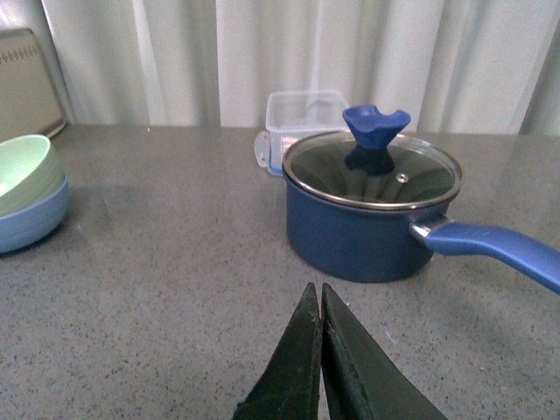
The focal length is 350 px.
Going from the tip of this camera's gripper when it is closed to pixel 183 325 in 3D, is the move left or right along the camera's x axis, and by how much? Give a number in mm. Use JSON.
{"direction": "left", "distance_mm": 87}

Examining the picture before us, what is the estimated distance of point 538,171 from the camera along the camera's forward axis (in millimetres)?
539

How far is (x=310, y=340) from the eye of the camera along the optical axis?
0.075 metres

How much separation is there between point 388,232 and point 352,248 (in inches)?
1.39

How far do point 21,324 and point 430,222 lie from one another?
348 millimetres

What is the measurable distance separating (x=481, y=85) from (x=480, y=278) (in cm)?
46.6

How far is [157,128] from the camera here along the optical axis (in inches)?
27.64

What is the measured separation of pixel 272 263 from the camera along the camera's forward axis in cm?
34.9

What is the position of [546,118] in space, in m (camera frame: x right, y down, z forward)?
(0.529, -0.190, 0.685)

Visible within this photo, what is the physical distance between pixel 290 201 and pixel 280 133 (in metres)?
0.174

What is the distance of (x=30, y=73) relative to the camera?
0.608 m

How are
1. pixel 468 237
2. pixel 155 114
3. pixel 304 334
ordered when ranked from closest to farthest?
pixel 304 334, pixel 468 237, pixel 155 114

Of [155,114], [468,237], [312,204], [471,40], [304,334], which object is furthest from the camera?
[155,114]

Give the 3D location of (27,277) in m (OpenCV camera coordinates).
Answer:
(-0.244, 0.062, 0.333)

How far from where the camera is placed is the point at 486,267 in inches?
13.55

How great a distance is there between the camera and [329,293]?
0.310 ft

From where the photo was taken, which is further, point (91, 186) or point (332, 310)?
point (91, 186)

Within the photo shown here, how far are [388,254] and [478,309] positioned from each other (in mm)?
92

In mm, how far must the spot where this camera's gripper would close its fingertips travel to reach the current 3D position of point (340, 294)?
224

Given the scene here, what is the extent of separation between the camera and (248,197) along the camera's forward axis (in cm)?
46.4

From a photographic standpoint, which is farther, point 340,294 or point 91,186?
point 91,186

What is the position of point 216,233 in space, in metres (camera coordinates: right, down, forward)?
(-0.072, 0.021, 0.395)

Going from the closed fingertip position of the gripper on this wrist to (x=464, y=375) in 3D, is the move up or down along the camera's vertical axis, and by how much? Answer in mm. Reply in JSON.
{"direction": "down", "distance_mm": 93}

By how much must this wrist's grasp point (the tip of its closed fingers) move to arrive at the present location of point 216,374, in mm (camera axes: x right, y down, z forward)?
(-53, 92, 147)

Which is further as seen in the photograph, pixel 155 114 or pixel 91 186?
pixel 155 114

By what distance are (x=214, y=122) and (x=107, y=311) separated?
50.5 cm

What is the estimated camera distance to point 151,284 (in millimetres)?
324
